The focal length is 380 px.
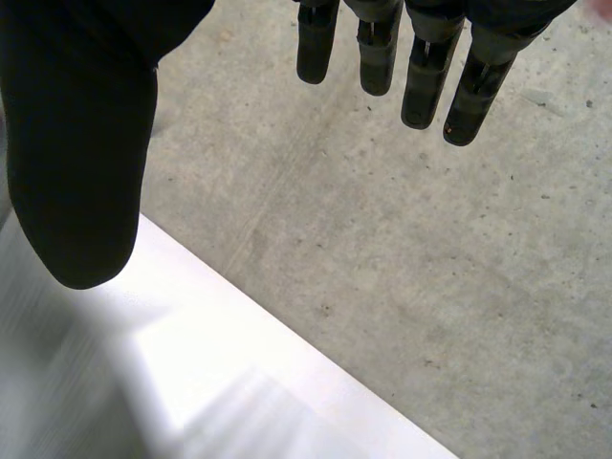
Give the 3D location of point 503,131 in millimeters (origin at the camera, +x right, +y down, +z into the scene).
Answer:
(329, -156, 614)

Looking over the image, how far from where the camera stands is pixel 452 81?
634mm

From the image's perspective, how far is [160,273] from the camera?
25.35 inches

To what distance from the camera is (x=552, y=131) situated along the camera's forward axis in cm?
59.3

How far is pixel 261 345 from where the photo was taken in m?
0.635

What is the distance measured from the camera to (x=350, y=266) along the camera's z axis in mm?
699

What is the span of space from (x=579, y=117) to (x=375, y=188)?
13.08 inches

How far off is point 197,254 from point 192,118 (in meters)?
0.284

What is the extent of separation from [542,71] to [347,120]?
0.319 metres

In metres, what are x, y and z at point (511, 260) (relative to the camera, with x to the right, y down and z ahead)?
(0.345, 0.057, 0.619)

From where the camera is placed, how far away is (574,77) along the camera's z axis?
1.907 feet

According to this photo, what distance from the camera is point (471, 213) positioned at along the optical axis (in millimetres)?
634

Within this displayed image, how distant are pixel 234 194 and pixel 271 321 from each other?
26.1cm

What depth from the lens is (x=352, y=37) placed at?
2.225 feet

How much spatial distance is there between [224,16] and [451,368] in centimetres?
79.3

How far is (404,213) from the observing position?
0.667m

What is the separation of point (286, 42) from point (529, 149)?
470mm

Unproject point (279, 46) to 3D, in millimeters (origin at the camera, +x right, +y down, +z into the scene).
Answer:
(-44, -344, 717)
